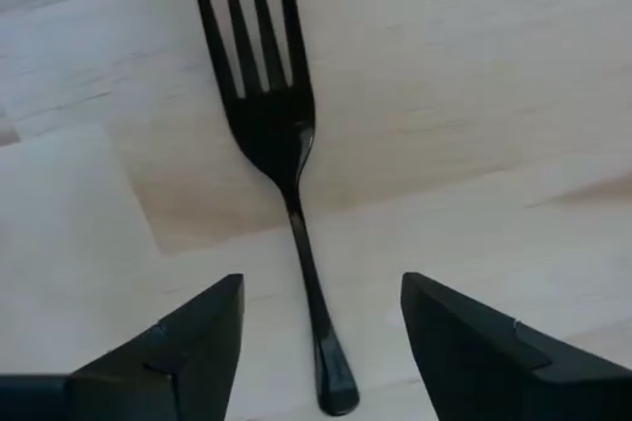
In the hand cam, gripper up or down to aim squarely at the dark fork?
up
Relative to the gripper, how far over to the left or right is the dark fork, in m?
left by 0.016
